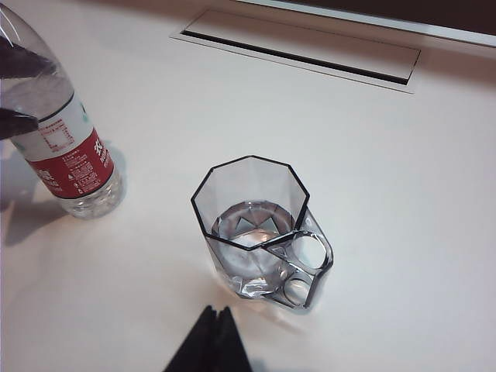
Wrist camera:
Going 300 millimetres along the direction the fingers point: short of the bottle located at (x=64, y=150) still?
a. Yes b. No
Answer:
b
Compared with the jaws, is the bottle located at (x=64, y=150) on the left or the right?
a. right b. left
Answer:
b
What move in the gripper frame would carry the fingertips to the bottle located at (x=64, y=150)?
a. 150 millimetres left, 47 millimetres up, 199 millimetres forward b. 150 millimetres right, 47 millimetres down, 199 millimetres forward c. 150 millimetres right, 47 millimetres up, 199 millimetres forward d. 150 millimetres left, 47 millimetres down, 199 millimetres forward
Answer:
d
